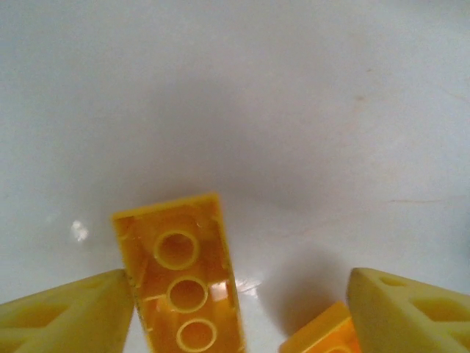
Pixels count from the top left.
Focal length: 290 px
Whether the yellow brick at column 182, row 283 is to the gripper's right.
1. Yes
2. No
2. No
